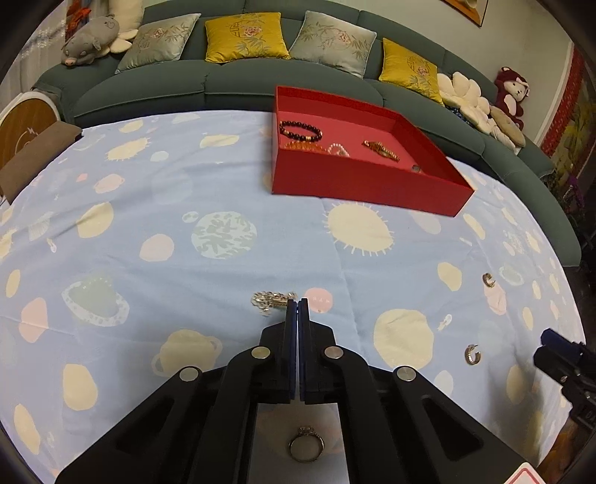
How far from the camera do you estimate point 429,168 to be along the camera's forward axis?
29.8cm

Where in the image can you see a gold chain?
[382, 150]

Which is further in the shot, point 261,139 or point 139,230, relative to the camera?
point 261,139

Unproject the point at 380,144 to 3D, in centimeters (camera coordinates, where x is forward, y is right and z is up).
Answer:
(31.1, 12.4, 16.2)

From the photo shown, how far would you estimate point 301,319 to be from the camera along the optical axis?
4.04 inches

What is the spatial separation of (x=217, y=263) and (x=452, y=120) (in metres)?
1.250

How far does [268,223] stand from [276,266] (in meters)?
0.041

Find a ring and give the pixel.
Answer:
[306, 444]

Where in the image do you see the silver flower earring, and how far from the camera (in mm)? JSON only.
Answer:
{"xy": [270, 300], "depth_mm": 145}

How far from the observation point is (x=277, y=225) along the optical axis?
186 millimetres

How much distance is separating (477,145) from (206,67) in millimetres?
1350

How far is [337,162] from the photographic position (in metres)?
0.185

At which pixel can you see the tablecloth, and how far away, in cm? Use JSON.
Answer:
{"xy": [224, 186], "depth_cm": 20.4}

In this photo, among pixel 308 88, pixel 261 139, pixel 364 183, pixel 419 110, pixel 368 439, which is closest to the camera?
pixel 368 439

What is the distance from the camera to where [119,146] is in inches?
8.98

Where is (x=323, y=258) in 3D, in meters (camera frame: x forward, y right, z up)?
(0.174, 0.018, -0.007)

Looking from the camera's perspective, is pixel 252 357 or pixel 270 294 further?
pixel 270 294

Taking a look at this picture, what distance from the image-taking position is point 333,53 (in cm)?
84.8

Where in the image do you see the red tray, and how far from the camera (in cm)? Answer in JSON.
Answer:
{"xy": [373, 186], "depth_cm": 20.9}

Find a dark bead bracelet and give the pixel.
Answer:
(300, 130)

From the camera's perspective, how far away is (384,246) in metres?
0.194

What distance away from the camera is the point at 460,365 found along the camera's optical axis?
134 millimetres

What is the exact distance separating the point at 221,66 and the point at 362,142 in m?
0.796
